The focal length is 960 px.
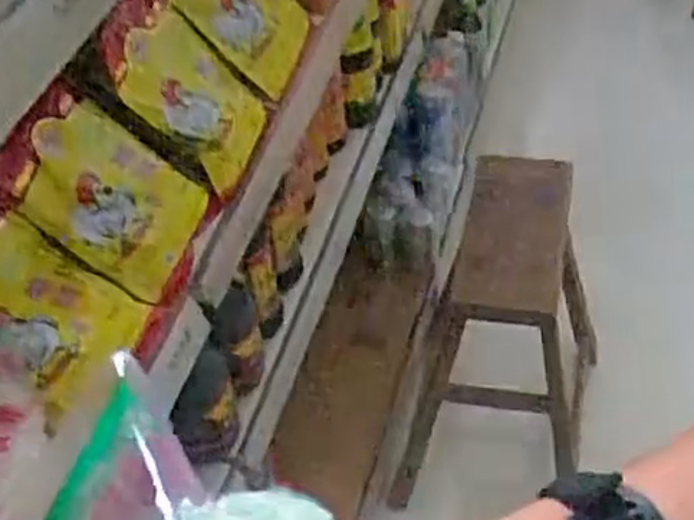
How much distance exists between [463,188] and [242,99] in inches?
33.00

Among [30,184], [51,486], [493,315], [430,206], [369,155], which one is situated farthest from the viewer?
[430,206]

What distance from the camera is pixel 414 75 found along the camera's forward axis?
163.5cm

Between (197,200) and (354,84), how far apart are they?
0.618 metres

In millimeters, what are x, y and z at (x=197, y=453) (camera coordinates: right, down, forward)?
(-159, 206, 1025)

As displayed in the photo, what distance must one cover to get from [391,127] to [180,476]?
1.309m

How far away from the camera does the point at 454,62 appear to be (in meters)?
1.830

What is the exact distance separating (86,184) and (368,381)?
3.207 feet

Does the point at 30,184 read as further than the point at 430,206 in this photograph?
No

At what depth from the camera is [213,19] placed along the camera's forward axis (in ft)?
3.303

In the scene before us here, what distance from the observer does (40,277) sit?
30.52 inches

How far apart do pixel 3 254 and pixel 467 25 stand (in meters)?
1.582

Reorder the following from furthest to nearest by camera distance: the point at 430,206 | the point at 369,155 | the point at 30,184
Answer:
the point at 430,206
the point at 369,155
the point at 30,184

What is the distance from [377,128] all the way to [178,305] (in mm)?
754

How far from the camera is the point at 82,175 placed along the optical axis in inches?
32.28

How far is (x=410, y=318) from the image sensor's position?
5.769 feet

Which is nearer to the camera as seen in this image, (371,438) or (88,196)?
(88,196)

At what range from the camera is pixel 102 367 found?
0.742 metres

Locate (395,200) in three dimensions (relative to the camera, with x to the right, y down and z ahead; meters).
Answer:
(0.085, -0.104, 1.667)

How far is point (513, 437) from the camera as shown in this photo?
6.607ft

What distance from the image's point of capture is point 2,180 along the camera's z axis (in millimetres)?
768

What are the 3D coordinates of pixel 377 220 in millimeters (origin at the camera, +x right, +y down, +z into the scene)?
(53, -69, 1658)

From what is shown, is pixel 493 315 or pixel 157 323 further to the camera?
pixel 493 315
